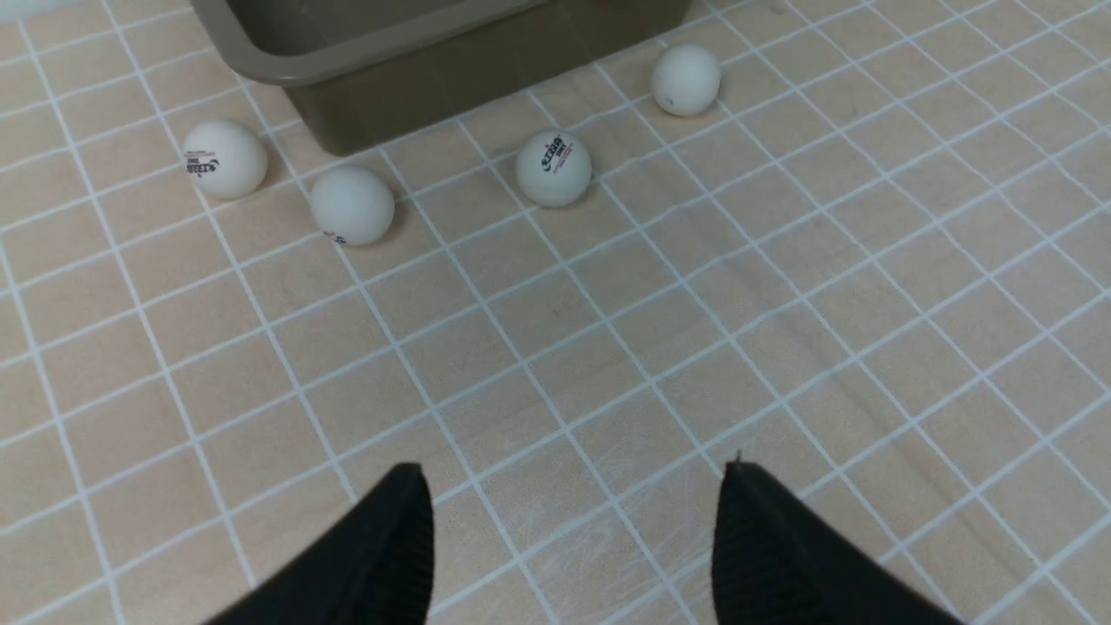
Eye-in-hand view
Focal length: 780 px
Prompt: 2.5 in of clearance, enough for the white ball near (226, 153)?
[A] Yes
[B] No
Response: A

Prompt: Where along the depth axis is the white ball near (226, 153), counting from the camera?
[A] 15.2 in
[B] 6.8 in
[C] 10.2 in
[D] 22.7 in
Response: A

